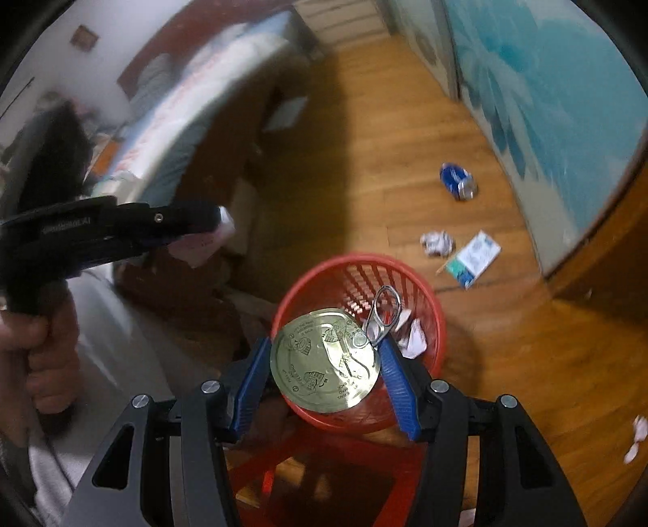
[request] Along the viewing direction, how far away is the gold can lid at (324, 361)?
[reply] Its depth is about 0.108 meters.
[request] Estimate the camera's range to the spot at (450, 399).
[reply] Roughly 0.064 meters from the viewpoint.
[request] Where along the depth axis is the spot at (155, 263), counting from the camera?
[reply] Its depth is about 0.326 meters.
